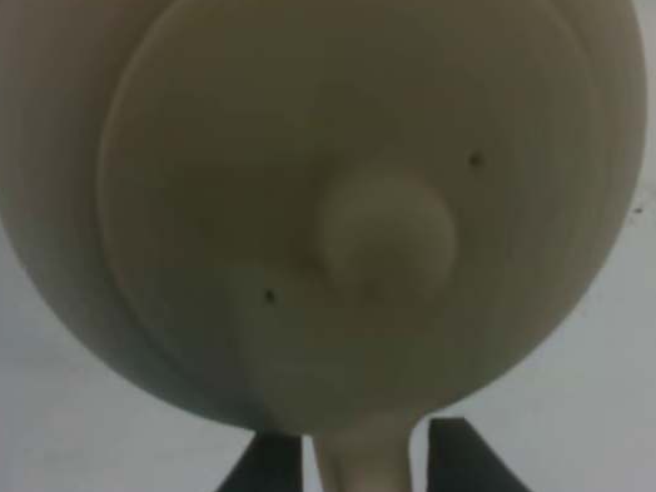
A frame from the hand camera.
### Depth reading at the spot at 45,426 in centimeters?
around 18.5 cm

### What's the as-the-crow-flies distance from the spot at 607,374 to the spot at 209,456 in centimeters?
around 10.7 cm

### how far away is the spot at 553,466 from the camera in this shot
Measure in centimeters.
around 21.7 cm

### Report the depth value at the spot at 6,433. Measure in centimeters.
around 18.4 cm

### How far from the camera would you say the spot at 115,404 is in centimeters?
around 18.5 cm

### Range to the spot at 607,374 in centimeters?
around 20.2 cm

### Need the camera-distance difference: the spot at 209,456 minus the spot at 651,71. Measure in centimeters.
around 3.7 cm

### How distant is the spot at 45,426 from the spot at 115,404 in centimeters?
around 1.7 cm

